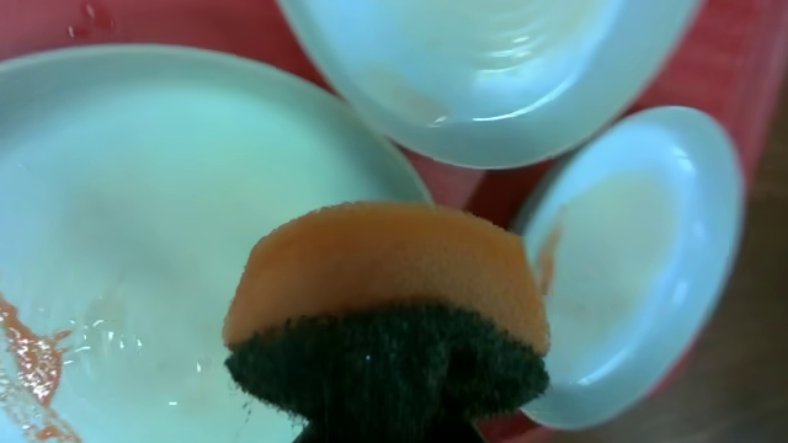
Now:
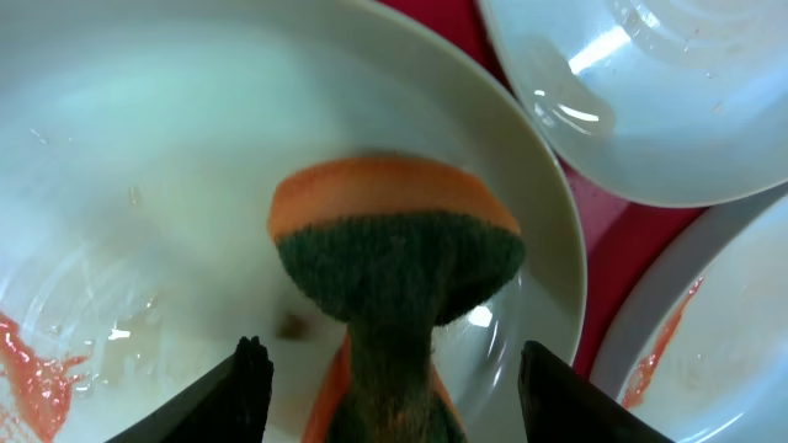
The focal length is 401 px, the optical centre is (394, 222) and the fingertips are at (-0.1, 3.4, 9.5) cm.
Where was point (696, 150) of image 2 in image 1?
[516, 127]
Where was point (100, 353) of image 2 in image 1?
[80, 328]
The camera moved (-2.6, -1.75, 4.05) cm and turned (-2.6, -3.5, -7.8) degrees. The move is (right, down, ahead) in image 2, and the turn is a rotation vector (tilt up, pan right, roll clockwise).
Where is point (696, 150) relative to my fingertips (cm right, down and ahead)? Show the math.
Match in image 1: (516, 127)
Lens distortion: small
Corrected for the turn = (516, 127) rotated by (2.6, 3.5, 7.8) degrees = (558, 125)
Shift in x = 558 - 696 = -138 px
Pixels from centre = 558 - 394 = 164 px
Depth = (focal length * move right - pixels from centre * move ahead) / shift = (401 * (-2.6) - 164 * 4.05) / (-138) = (-1042.6 - 664.2) / (-138) = -1706.8 / (-138) = 12.4 cm
Right of the camera = (x - centre x) * depth / focal length = (696 - 394) * 12.4 / 401 = 9.3 cm
Down from the camera = (y - centre y) * depth / focal length = (150 - 222) * 12.4 / 401 = -2.2 cm
From the fingertips = (right, down, depth) - fingertips = (9.3, -2.2, 12.4) - (-0.1, 3.4, 9.5) = (9.4, -5.6, 2.9) cm
Between the fingers? no
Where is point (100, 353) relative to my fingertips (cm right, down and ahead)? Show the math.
Match in image 1: (80, 328)
Lens distortion: small
Corrected for the turn = (80, 328) rotated by (2.6, 3.5, 7.8) degrees = (111, 265)
Shift in y = 265 - 353 = -88 px
Pixels from centre = 265 - 222 = 43 px
Depth = (focal length * move down - pixels from centre * move ahead) / shift = (401 * (-1.75) - 43 * 4.05) / (-88) = (-701.75 - 174.15) / (-88) = -875.9 / (-88) = 10.0 cm
Right of the camera = (x - centre x) * depth / focal length = (100 - 394) * 10.0 / 401 = -7.3 cm
Down from the camera = (y - centre y) * depth / focal length = (353 - 222) * 10.0 / 401 = 3.3 cm
From the fingertips = (right, down, depth) - fingertips = (-7.3, 3.3, 10.0) - (-0.1, 3.4, 9.5) = (-7.2, -0.1, 0.5) cm
Between the fingers? no
